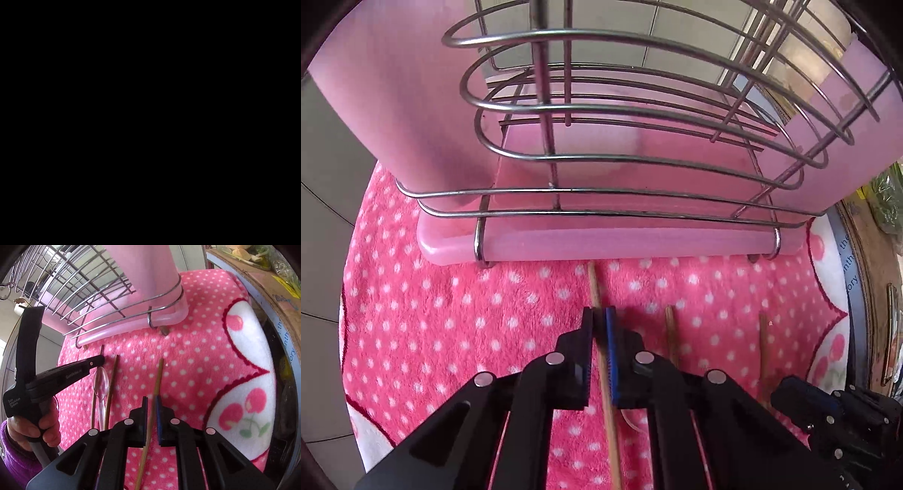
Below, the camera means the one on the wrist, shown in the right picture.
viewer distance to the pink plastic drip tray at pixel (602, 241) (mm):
109
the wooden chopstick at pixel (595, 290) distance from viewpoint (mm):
131
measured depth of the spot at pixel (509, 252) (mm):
105
